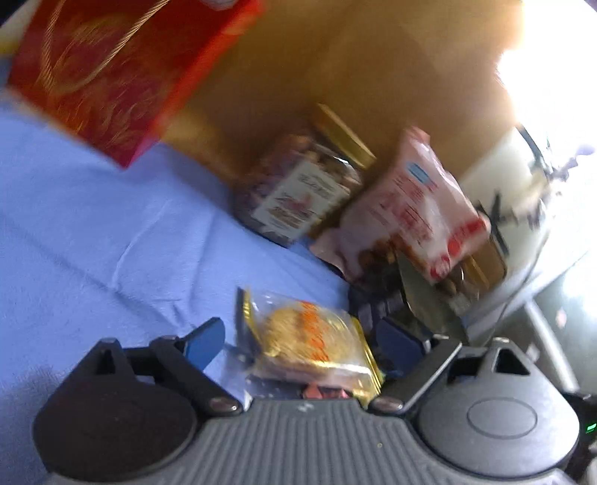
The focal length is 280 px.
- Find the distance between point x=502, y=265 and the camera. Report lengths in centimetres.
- 53.8 cm
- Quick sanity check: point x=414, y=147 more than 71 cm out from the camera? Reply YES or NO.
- NO
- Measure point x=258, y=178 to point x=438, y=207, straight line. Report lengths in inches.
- 9.9 in
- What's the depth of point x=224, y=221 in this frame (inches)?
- 10.7 in
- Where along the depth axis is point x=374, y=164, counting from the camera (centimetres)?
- 37.3 cm
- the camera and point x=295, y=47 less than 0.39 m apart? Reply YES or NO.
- YES
